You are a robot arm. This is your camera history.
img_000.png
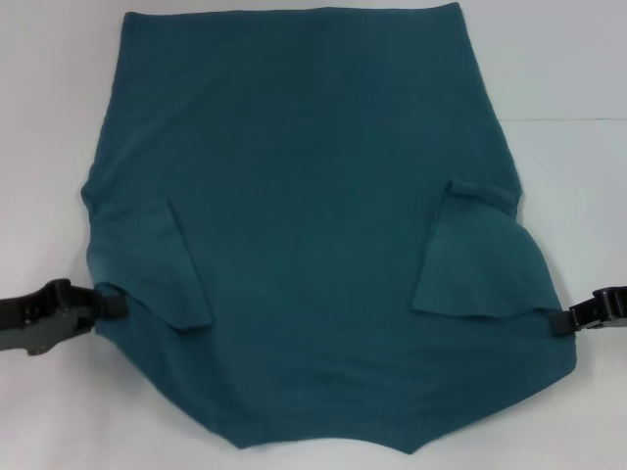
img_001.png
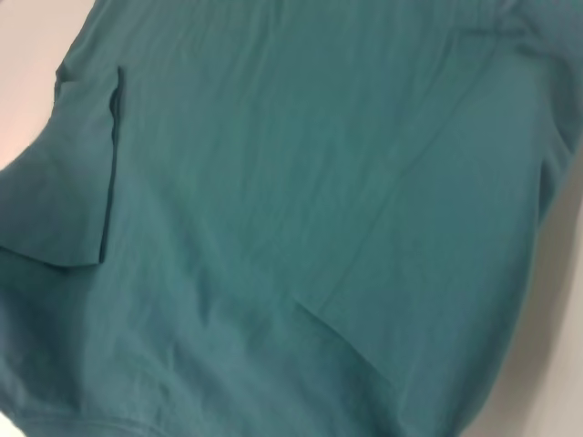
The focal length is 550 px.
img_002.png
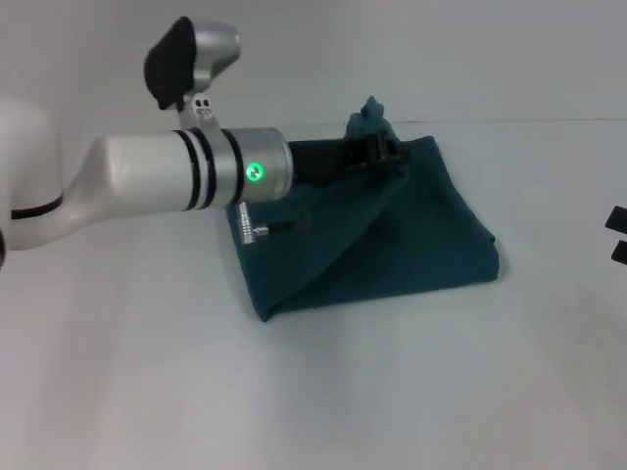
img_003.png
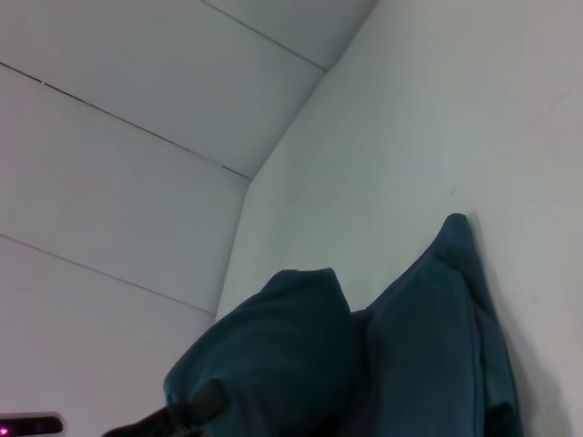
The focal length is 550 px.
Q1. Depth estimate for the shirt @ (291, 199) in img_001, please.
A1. ~13.0 inches

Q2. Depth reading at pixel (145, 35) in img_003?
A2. ~42.2 inches

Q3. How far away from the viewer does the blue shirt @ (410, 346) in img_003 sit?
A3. ~16.6 inches

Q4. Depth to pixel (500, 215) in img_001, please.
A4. ~9.9 inches

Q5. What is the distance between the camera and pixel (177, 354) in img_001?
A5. ~13.7 inches

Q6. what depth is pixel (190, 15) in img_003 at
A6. ~40.5 inches

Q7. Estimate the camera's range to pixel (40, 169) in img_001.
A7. ~20.1 inches

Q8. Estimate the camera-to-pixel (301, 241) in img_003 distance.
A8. ~32.1 inches

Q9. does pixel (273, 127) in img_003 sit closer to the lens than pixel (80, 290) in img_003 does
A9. no

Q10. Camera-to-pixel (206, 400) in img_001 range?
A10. ~12.7 inches

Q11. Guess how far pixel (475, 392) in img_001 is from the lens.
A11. ~9.4 inches

